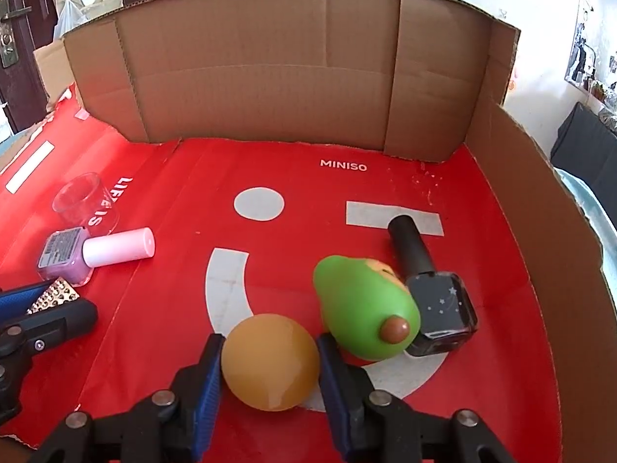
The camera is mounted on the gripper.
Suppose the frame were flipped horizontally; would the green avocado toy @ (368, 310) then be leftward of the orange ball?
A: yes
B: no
A
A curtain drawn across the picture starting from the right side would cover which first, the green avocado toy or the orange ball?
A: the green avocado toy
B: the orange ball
A
